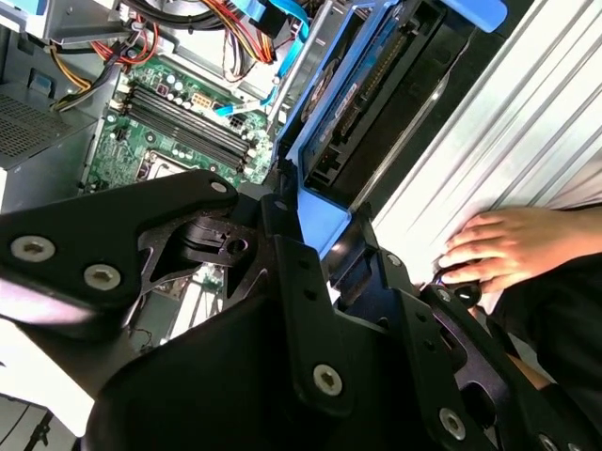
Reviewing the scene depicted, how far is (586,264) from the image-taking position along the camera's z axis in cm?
67.9

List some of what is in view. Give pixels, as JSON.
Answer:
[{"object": "disk", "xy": [362, 85]}]

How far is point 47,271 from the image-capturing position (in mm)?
61

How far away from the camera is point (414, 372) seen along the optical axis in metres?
0.075

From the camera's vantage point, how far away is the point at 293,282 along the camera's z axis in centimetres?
8.2

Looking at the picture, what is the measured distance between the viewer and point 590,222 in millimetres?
440

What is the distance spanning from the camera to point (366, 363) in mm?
80

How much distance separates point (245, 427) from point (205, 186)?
0.065 metres

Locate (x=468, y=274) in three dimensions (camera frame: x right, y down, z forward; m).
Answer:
(0.211, 0.064, 0.462)

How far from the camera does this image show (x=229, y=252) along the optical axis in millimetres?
113

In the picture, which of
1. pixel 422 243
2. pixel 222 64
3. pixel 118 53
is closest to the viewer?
pixel 118 53

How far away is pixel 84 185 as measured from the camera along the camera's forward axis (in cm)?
44.5

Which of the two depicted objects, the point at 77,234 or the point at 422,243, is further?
the point at 422,243

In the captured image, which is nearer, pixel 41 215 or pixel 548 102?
pixel 41 215

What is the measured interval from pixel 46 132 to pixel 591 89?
0.558m

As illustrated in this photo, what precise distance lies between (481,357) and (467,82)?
19.1 cm

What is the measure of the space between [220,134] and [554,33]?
35.9 centimetres

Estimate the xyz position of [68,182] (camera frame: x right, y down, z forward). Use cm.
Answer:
(-25.5, -4.5, 40.7)
